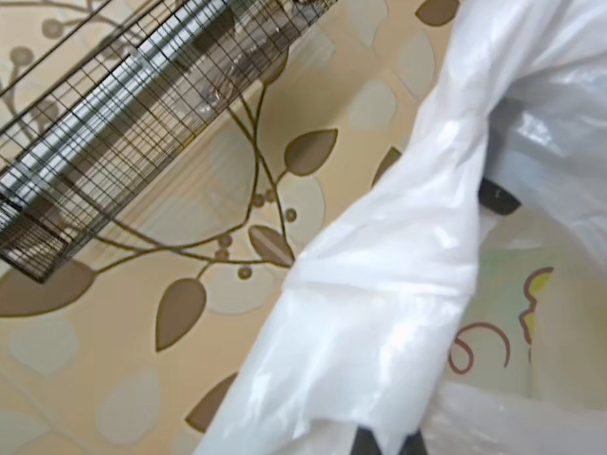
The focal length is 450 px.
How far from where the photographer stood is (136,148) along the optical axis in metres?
0.525

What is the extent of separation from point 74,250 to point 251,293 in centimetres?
19.3

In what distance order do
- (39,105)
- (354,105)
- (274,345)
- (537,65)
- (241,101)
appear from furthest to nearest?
1. (354,105)
2. (241,101)
3. (39,105)
4. (274,345)
5. (537,65)

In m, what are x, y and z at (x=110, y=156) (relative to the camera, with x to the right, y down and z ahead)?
(-0.198, -0.073, 0.520)

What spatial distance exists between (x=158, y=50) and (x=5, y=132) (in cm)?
16.2

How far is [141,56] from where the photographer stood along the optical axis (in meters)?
0.495

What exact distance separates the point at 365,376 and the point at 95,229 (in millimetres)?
460

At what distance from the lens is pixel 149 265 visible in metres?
0.553

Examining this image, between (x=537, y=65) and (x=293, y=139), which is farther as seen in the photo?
(x=293, y=139)

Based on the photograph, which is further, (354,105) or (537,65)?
(354,105)

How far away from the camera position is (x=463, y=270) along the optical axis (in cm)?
8.3

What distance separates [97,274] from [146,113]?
171 millimetres

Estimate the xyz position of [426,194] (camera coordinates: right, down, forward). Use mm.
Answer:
(25, -6, 87)

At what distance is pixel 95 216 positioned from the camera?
0.516m

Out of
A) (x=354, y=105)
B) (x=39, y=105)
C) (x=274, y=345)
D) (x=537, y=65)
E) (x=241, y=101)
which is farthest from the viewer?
(x=354, y=105)

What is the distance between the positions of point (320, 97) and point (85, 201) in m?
0.288

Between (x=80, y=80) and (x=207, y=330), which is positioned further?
(x=207, y=330)

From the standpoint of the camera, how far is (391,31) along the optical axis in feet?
1.978

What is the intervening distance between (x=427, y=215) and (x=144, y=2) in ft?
1.724

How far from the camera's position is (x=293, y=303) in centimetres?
9.8

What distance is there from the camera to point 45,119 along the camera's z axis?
1.650 feet

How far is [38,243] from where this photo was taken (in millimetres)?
489

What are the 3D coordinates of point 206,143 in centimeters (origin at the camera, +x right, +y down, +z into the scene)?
(-10.9, -9.5, 55.5)
